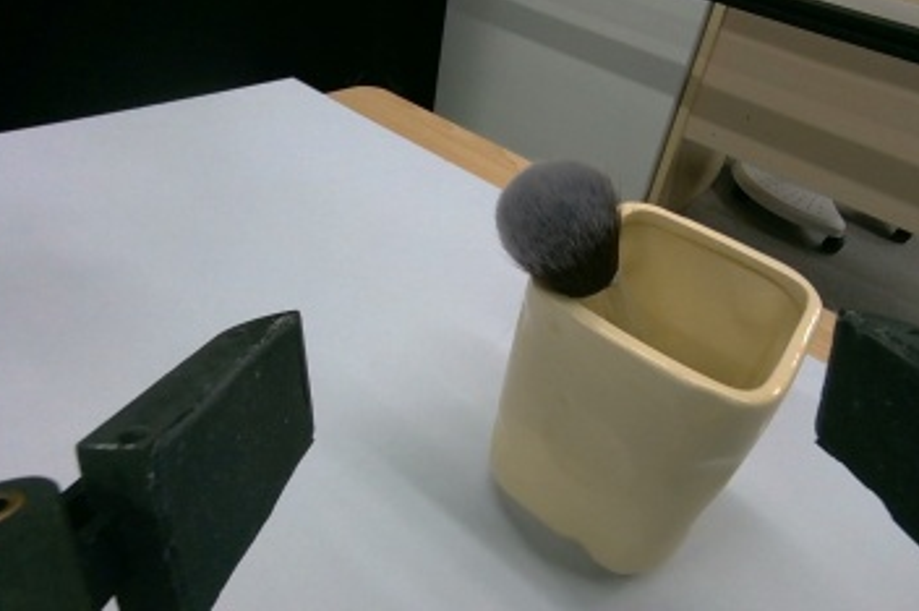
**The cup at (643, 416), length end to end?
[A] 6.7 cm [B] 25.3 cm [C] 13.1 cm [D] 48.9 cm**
C

